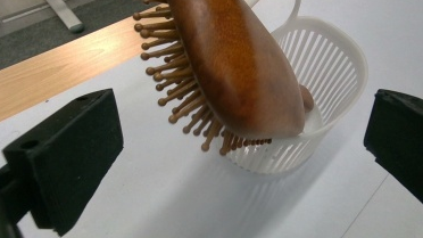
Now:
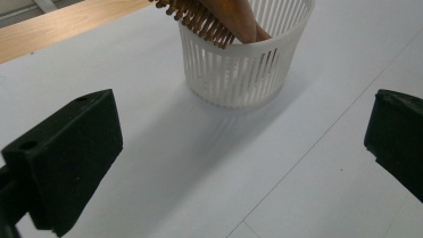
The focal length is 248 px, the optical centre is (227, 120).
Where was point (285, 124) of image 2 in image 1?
[322, 192]
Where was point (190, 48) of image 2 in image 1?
hidden
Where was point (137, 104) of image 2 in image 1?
[160, 166]
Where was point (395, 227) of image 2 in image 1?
out of view
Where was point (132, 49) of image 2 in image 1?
[153, 95]
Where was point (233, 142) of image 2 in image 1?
[266, 216]
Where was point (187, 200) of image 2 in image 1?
out of view
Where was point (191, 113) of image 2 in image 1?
[219, 178]
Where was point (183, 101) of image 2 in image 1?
[210, 163]
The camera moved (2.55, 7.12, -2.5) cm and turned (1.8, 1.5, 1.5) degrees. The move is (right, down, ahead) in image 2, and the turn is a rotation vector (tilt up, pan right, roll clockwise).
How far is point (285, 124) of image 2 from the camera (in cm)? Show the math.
Match in image 1: (322, 192)
Lens distortion: small
Without the rotation = (322, 192) rotated by (-1.8, -1.5, -1.5) degrees = (317, 197)
Shift in y = 197 − 124 = 73 px
Pixels from centre = 197 − 120 = 77 px
Depth = (focal length × move down − pixels from centre × move ahead) ÷ shift = (248 × 7.12 − 77 × (-2.5)) ÷ 73 = (1765.76 − (-192.5)) ÷ 73 = 1958.26 ÷ 73 = 26.8 cm
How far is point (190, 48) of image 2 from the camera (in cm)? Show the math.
Match in image 1: hidden, so can't triangulate
Estimated depth ≈ 21.9 cm
